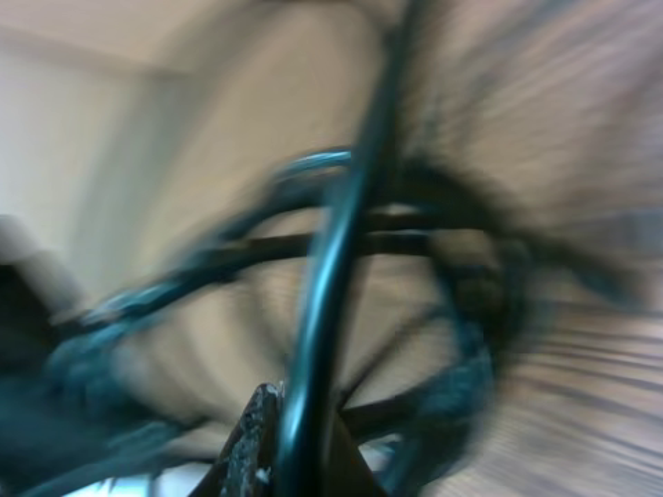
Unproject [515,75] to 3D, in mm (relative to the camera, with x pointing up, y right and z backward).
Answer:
(71, 75, -186)

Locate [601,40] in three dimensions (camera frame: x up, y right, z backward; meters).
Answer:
(0.071, 0.092, -0.157)

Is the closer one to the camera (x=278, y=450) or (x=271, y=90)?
(x=278, y=450)

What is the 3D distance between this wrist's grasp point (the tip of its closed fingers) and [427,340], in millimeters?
129

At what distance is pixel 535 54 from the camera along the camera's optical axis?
0.179 m

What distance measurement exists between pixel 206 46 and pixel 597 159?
612 millimetres

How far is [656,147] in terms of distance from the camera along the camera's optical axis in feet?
0.464

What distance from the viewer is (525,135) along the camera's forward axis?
7.11 inches

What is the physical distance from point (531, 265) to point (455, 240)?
3.6cm

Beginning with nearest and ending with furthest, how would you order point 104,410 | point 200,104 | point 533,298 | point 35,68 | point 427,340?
1. point 104,410
2. point 533,298
3. point 427,340
4. point 200,104
5. point 35,68

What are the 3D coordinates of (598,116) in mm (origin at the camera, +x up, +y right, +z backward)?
(45, 90, -157)

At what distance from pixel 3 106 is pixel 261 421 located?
34.66 inches

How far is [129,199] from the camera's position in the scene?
83.5 cm

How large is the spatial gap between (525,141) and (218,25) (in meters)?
0.528

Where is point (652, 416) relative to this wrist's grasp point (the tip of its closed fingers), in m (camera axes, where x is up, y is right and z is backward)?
(-0.015, 0.101, -0.044)

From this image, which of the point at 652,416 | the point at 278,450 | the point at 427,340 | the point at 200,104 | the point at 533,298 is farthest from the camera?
the point at 200,104

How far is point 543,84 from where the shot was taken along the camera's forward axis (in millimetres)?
175

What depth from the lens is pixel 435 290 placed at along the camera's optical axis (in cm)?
21.2

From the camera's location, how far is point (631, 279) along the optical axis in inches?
5.71

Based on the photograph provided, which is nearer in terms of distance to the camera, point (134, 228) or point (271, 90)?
point (271, 90)

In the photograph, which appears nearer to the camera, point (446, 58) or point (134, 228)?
point (446, 58)

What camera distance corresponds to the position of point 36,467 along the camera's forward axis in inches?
4.03

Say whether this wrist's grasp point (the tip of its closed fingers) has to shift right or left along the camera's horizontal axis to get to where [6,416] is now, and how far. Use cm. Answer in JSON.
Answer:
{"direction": "left", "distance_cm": 6.8}

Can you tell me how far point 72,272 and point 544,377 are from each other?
2.717ft

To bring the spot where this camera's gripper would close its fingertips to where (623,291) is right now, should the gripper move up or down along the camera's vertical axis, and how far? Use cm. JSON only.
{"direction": "up", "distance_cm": 2.1}

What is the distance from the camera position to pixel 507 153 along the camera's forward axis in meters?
0.187

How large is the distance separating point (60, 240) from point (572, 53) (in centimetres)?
83.9
